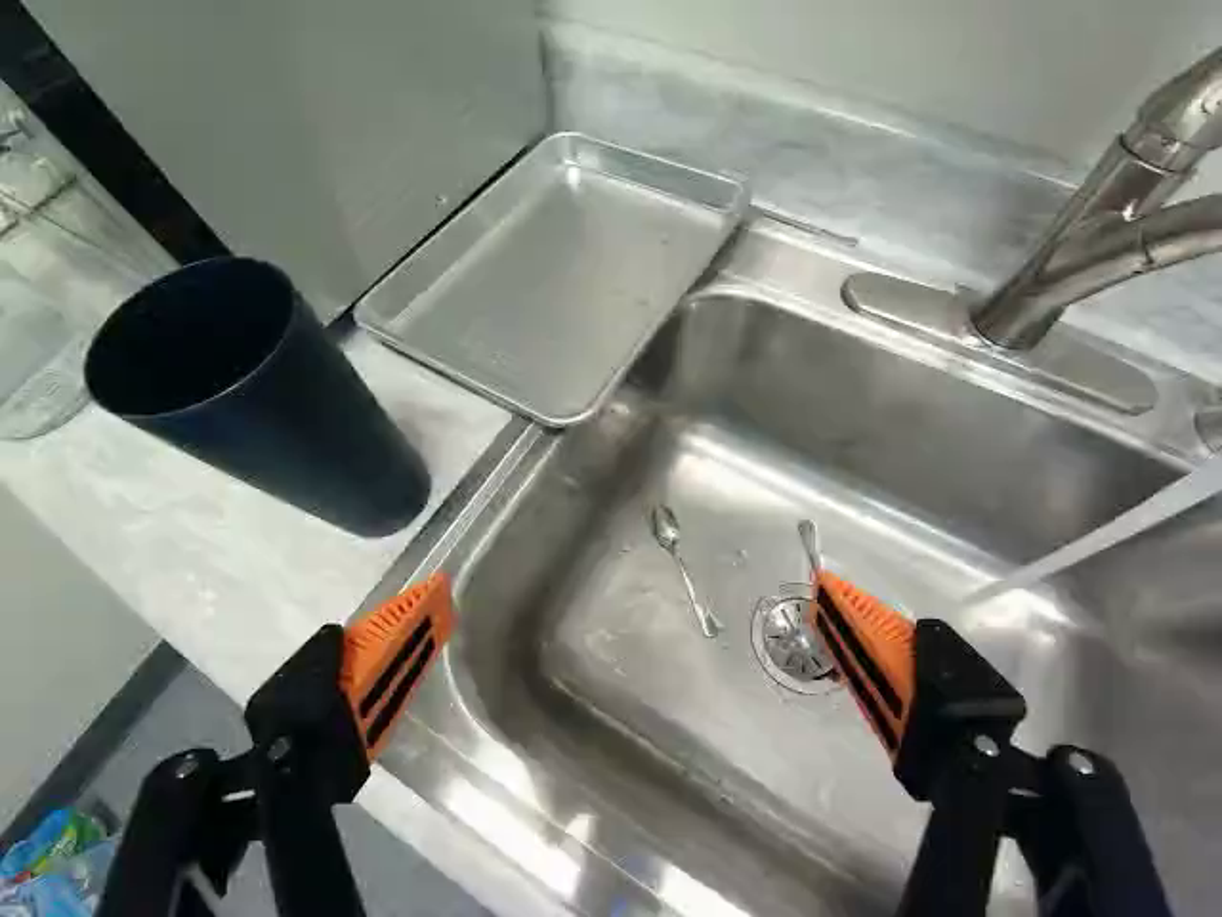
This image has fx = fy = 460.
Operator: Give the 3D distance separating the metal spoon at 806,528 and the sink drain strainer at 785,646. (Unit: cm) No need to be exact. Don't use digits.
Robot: Fourteen centimetres.
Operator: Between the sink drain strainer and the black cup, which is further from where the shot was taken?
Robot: The sink drain strainer.
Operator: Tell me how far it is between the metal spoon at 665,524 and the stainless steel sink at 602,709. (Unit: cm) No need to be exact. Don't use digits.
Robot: Twenty-one centimetres.
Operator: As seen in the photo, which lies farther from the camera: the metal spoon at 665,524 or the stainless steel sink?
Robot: The metal spoon.
